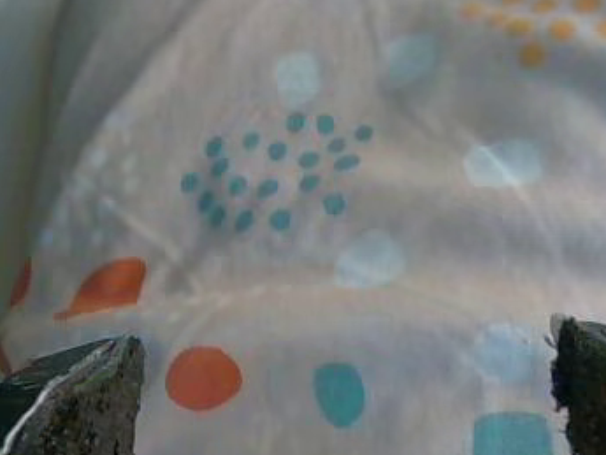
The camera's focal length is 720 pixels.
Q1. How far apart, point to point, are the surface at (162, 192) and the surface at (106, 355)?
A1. Estimated: 15.6 cm.

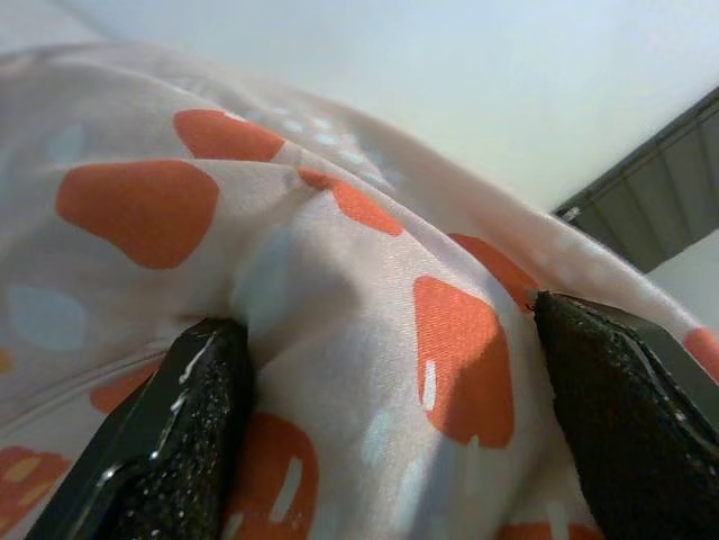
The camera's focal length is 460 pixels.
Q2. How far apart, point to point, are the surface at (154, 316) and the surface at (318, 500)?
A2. Estimated: 5.2 cm.

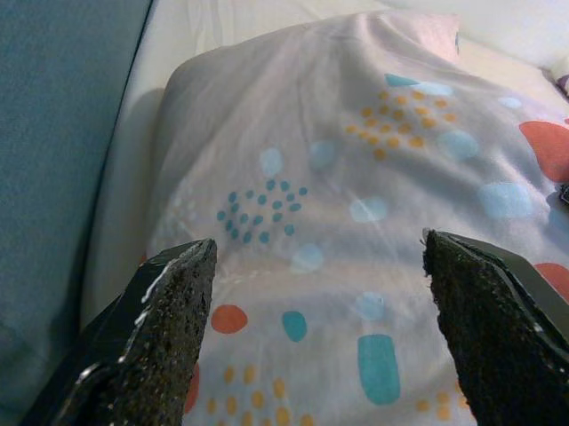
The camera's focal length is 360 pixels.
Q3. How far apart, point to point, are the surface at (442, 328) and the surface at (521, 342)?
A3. Estimated: 3.0 cm.

